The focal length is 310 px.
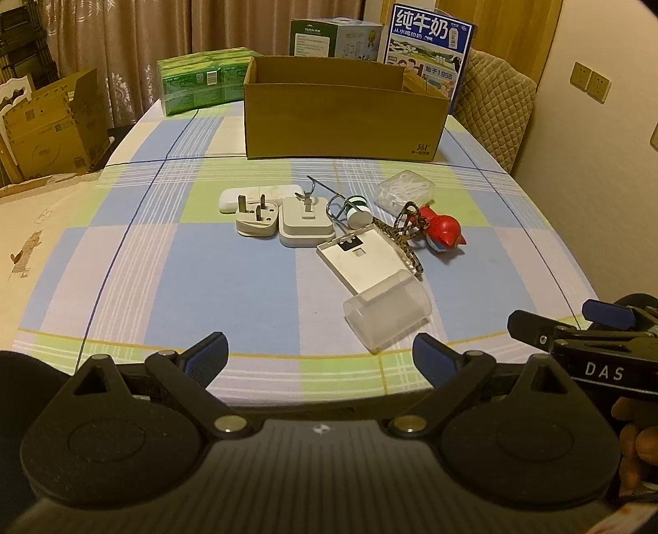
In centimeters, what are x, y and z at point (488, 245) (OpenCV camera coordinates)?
(23.5, -2.4, 38.7)

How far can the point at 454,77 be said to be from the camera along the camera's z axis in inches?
25.65

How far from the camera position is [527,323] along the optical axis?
0.508ft

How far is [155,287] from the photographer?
0.955 ft

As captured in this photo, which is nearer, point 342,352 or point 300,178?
point 342,352

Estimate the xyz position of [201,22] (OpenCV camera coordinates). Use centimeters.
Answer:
(-58.8, -117.7, 107.7)

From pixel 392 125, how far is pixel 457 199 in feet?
0.525

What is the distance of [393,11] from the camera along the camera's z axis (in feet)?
1.985

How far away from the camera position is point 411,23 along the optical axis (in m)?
0.606

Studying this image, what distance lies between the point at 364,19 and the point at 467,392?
1.697 m

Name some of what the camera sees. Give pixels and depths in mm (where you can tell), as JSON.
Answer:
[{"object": "clear plastic box", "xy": [386, 314]}, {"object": "pale carton", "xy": [329, 37], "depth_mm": 548}, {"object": "open cardboard box", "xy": [343, 110], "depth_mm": 427}, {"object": "green package", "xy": [202, 80], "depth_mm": 552}, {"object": "blue milk carton", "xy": [430, 44], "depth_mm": 625}, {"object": "white flat plate", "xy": [362, 258], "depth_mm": 347}]

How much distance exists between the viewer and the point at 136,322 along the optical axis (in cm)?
26.1

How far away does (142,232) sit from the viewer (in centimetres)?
34.3

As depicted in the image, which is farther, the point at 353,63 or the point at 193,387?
the point at 353,63

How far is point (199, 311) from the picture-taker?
0.920ft

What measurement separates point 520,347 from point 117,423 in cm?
35.8

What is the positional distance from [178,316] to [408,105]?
438 millimetres

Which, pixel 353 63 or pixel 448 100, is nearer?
pixel 448 100
